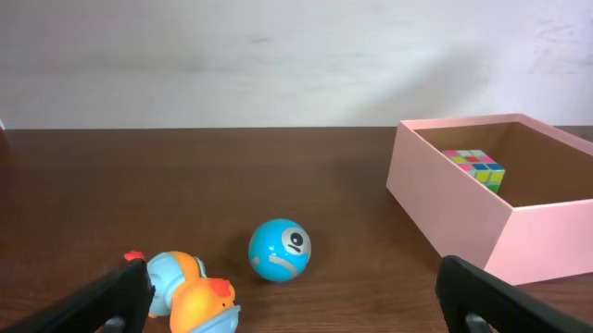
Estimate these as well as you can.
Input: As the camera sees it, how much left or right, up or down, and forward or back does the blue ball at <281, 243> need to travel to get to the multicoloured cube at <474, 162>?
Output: Right 9.5in, up 2.9in, forward 4.8in.
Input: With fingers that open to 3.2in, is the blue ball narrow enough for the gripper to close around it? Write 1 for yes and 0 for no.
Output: 1
